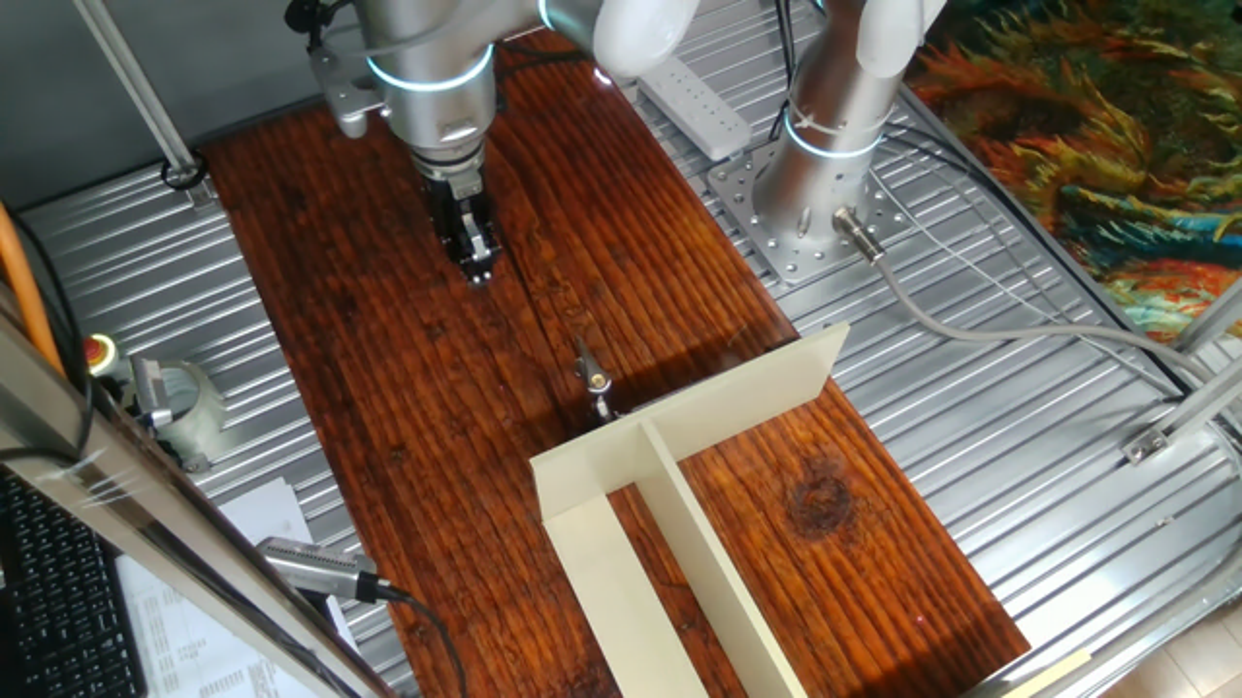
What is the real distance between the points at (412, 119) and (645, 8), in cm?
22.0
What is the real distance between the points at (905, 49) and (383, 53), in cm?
58.2
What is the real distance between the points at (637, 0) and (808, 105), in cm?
48.1
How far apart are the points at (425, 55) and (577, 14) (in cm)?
11.9
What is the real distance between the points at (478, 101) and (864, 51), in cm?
45.0
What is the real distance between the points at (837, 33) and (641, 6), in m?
0.410
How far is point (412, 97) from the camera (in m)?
0.727
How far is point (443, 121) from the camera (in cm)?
74.2
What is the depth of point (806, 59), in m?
1.044
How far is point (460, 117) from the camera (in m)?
0.746
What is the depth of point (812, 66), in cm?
103.3
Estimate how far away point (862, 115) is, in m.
1.050
